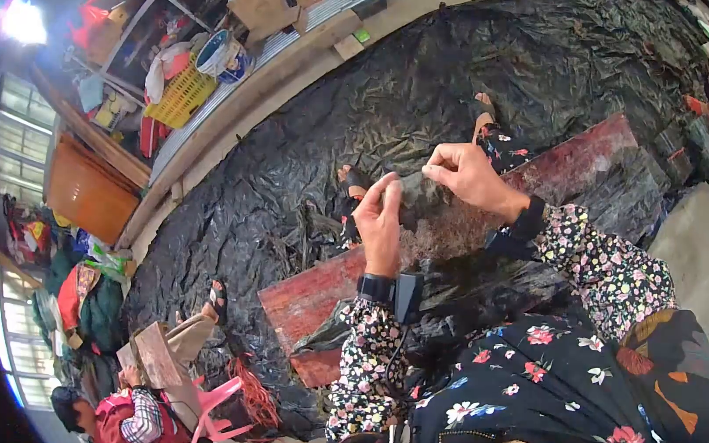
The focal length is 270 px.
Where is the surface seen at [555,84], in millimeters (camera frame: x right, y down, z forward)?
(765, -533, 727)

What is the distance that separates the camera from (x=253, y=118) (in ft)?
4.171

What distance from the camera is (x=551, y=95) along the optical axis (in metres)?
0.737

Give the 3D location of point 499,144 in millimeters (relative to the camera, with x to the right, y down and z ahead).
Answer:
(396, -210, 644)

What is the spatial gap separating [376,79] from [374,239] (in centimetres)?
94.6

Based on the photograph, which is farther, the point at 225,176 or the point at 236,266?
the point at 225,176

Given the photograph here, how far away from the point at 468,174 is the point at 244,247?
3.619ft

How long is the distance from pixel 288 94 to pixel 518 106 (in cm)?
104.9

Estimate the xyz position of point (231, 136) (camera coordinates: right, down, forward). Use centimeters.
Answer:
(-67.9, -44.9, 131.3)

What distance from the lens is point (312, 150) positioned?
1.124 meters

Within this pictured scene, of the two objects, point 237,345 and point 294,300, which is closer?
point 294,300

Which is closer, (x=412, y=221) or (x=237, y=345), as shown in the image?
(x=412, y=221)

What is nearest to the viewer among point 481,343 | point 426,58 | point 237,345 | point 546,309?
point 481,343

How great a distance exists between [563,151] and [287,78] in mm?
1253

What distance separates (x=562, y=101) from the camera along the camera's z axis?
714 millimetres

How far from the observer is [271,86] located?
1238 mm

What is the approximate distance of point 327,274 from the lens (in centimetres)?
51.1

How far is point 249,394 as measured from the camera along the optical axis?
1.022 meters

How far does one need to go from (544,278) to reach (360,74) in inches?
42.68

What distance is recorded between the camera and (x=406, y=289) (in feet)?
1.114

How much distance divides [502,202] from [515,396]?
0.744 ft

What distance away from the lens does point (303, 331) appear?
52.5cm

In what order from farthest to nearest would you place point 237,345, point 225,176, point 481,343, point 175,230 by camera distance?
point 175,230, point 225,176, point 237,345, point 481,343
